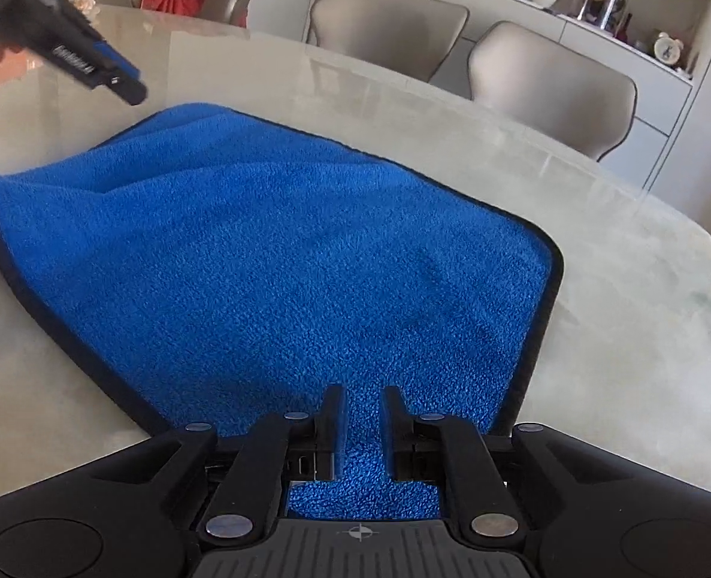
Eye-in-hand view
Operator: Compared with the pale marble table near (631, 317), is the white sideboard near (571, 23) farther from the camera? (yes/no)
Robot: yes
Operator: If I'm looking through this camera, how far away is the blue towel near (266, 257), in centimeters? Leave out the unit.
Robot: 23.7
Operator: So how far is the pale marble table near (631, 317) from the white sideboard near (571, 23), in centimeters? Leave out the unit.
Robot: 115.6
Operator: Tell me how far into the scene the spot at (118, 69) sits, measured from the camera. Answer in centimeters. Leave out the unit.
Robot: 23.4
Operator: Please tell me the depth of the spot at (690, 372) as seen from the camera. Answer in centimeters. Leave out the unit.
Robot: 25.4
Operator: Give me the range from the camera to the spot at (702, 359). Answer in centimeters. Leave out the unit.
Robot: 26.9
